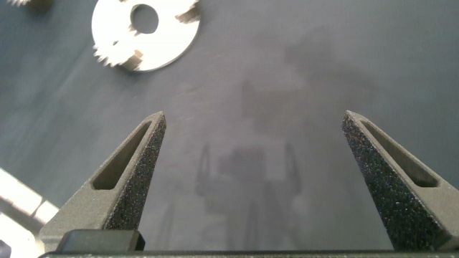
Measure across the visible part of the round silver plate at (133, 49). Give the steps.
Physical size ≈ 14.5 cm
Opposite edges: (92, 35), (195, 35)
Size in the image = 195 - 92 = 103 px
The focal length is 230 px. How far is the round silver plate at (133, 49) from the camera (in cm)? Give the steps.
Distance = focal length · physical size / size in the image = 230 · 14.5 / 103 = 32.4 cm
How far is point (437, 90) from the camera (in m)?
0.30
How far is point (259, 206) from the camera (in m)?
0.30
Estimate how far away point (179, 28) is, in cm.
32.1
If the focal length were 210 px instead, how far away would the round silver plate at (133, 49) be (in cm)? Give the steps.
Distance = focal length · physical size / size in the image = 210 · 14.5 / 103 = 29.6 cm
